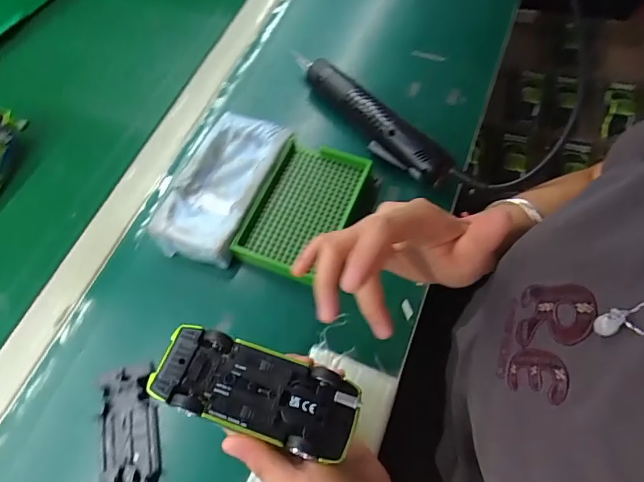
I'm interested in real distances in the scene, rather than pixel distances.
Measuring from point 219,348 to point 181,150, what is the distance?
27.9cm

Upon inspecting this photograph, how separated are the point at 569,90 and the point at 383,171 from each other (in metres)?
0.504

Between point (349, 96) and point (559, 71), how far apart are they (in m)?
0.500

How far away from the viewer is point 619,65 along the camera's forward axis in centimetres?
80.9

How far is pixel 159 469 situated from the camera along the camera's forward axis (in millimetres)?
356

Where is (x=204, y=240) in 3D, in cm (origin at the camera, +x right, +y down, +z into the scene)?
(-10.8, -0.1, 41.4)

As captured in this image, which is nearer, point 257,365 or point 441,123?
point 257,365

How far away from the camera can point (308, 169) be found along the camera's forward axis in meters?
0.461

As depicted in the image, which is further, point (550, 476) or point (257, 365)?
point (257, 365)

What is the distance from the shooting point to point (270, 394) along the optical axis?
0.283 metres

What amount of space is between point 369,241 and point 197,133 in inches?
13.22

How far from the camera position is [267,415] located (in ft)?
0.909

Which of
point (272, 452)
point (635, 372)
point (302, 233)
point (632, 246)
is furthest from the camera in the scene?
point (302, 233)

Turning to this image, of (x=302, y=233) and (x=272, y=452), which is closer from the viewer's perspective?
(x=272, y=452)

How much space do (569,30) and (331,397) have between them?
2.653 ft

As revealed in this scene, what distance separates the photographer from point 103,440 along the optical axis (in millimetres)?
365

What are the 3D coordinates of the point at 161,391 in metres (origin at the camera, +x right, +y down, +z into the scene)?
(-0.100, 0.094, 0.280)

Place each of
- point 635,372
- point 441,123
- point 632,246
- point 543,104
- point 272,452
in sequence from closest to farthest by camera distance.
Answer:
point 635,372
point 632,246
point 272,452
point 441,123
point 543,104

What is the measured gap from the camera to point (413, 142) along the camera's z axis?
43.6 cm

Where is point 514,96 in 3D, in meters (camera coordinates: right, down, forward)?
(0.326, -0.244, 0.760)

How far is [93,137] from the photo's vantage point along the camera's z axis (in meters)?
0.528

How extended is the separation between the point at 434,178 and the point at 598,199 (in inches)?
6.98

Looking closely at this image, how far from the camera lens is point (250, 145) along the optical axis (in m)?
0.467
